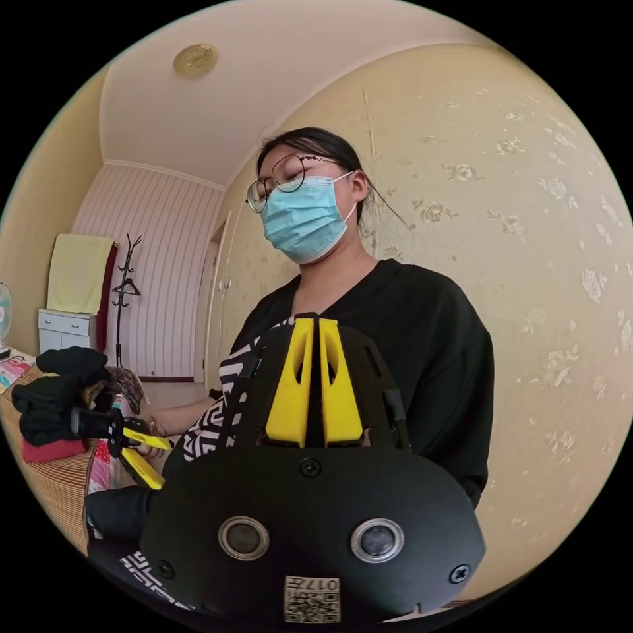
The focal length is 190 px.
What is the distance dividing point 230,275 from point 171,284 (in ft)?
5.29

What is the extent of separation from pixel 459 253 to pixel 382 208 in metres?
0.29

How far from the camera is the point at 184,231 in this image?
224.7 centimetres

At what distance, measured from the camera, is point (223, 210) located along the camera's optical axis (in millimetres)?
2254

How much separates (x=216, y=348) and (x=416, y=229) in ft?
5.73

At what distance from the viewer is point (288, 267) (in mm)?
842

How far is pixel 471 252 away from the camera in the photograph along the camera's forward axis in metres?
0.33

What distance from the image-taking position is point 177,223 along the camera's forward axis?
2.13 meters

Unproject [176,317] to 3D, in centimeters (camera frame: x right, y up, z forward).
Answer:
(-215.8, 8.0, 233.0)

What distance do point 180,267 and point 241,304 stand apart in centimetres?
202.2

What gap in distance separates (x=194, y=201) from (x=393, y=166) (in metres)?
3.24

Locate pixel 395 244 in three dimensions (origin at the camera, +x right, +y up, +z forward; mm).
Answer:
(216, 220, 477)

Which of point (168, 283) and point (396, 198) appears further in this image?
point (168, 283)

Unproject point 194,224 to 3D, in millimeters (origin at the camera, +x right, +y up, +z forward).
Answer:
(-1990, 1566, 2340)

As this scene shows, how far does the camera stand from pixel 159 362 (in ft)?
7.08

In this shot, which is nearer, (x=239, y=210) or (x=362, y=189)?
(x=362, y=189)

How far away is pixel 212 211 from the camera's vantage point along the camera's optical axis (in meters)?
2.50

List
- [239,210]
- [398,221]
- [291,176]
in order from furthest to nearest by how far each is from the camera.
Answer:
[239,210]
[398,221]
[291,176]

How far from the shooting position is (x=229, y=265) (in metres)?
1.54

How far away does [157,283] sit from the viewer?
206.1cm

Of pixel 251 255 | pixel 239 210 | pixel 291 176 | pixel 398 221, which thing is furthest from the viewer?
pixel 239 210

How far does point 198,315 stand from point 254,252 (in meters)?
2.01

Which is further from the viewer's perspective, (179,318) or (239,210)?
(179,318)
